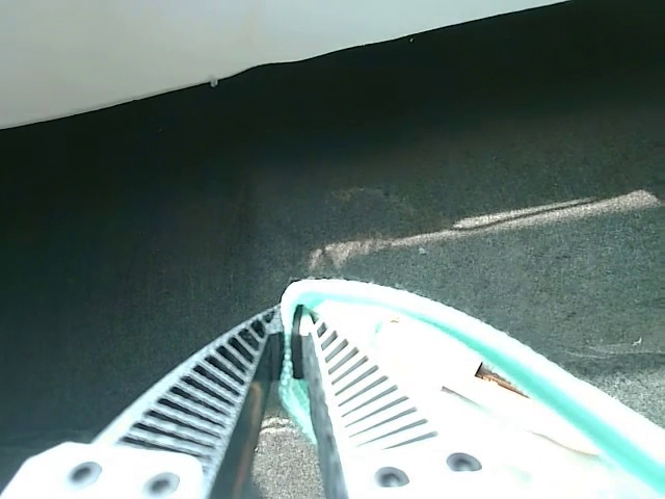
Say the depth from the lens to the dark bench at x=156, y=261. 0.352m
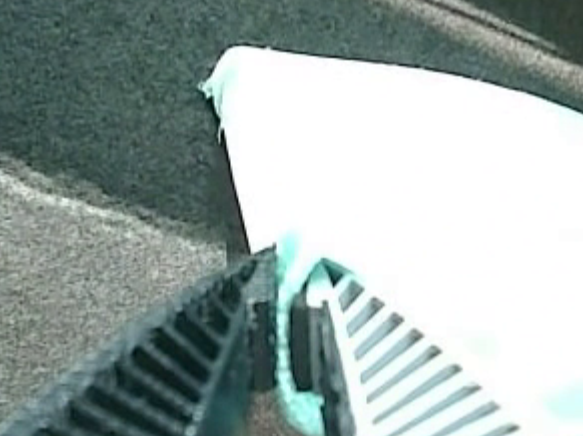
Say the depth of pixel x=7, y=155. 0.302m
